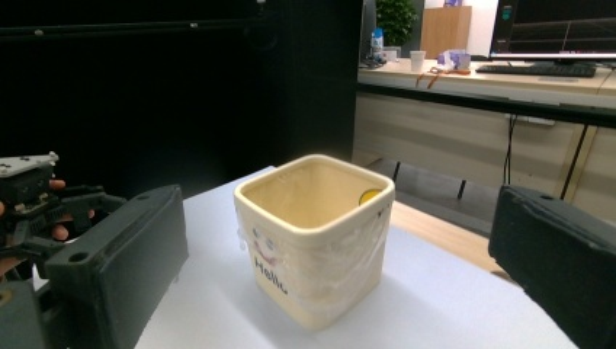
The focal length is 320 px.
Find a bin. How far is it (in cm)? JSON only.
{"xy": [313, 207], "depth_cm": 50.4}
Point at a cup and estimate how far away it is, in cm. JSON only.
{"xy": [417, 54], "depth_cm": 166.7}
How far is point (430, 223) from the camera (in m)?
0.589
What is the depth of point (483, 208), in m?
1.797
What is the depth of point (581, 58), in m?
1.442
